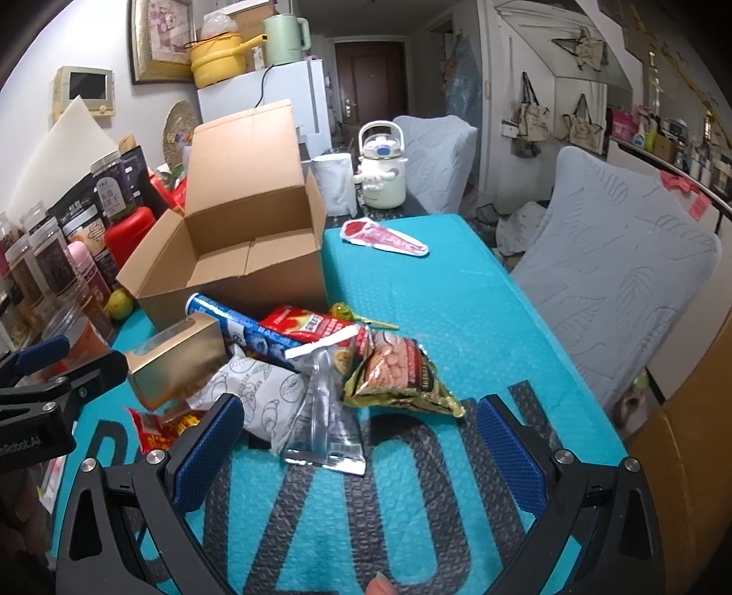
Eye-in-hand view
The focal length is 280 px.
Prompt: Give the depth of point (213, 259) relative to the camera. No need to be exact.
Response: About 46 cm

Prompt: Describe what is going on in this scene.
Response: A gripper with blue pads is held over a table with a turquoise cover, where snack packets and other small items lie in front of an open cardboard box. Jars and bottles crowd the left side. Covered chairs, a white fridge and a dark door are in the background of the home.

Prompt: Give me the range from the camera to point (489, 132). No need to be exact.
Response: About 148 cm

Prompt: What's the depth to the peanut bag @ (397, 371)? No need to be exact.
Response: About 21 cm

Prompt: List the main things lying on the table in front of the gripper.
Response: Open cardboard box, gold box, blue tube, silver packet, white patterned pouch, red packets, green and gold snack bag

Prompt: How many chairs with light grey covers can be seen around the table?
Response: There are two chairs with light grey covers.

